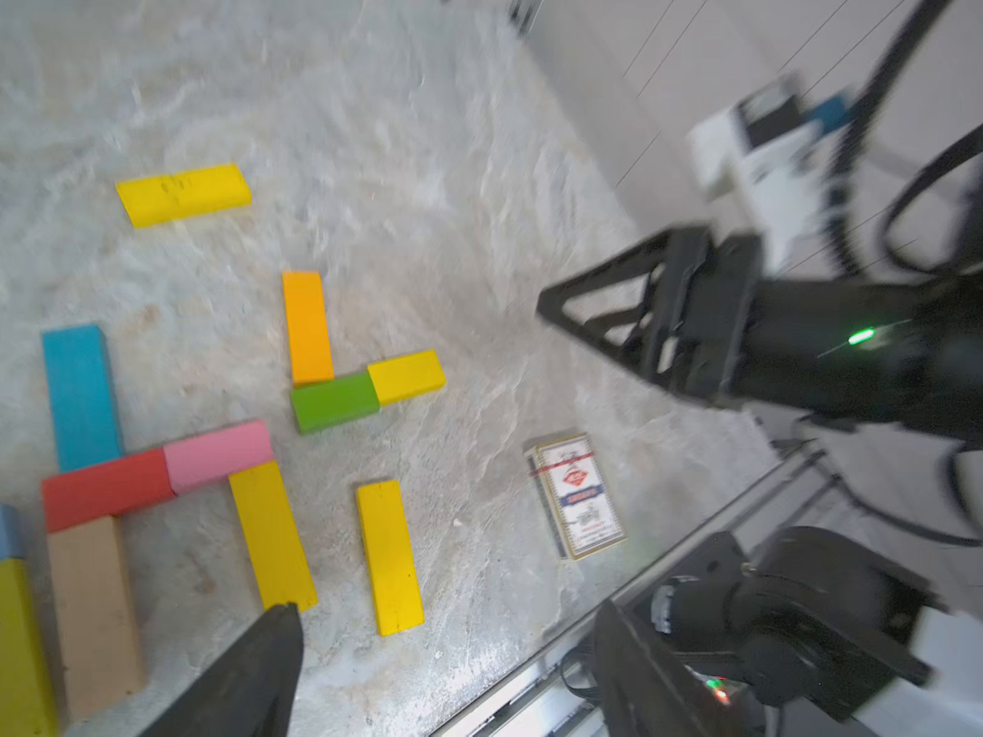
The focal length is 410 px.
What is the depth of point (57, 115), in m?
0.33
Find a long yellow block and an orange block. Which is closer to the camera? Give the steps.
Long yellow block: at (390, 557), depth ≈ 28.6 cm
Orange block: at (306, 327), depth ≈ 32.3 cm
Depths: 28.6 < 32.3
Closer: long yellow block
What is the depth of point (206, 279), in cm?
32.1
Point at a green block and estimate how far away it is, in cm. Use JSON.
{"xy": [334, 403], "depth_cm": 30.9}
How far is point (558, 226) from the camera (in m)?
0.49
